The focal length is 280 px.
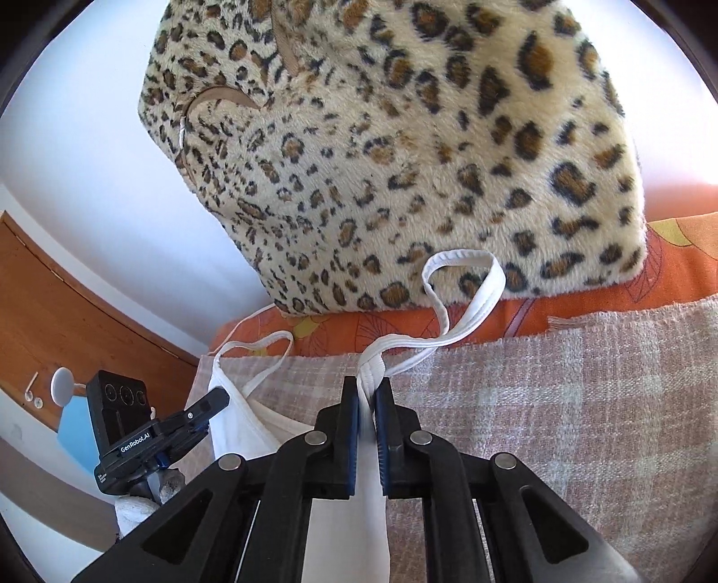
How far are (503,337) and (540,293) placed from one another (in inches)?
1.35

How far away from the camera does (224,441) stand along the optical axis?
19.3cm

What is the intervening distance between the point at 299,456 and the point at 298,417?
0.17 meters

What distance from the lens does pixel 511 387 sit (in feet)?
0.41

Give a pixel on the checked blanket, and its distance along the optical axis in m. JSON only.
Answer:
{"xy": [561, 404], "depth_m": 0.103}

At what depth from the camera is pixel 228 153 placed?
198 millimetres

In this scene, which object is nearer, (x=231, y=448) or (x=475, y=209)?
(x=475, y=209)

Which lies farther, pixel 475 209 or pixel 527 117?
pixel 475 209

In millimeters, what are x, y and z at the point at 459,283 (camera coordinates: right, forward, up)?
(61, 165, 18)

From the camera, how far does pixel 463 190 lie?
131mm

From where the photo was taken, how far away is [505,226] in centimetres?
12.7

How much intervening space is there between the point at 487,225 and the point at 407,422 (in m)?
0.11

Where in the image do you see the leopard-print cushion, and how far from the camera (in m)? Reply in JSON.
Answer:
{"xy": [382, 148], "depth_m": 0.144}

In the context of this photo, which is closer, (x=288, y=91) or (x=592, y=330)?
(x=592, y=330)

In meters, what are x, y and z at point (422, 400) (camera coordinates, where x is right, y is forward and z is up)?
(0.037, 0.159, -0.054)

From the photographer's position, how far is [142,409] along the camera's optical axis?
0.702 ft

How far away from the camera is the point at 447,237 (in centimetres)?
15.5

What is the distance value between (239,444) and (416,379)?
147 millimetres

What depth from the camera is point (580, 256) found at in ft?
0.35
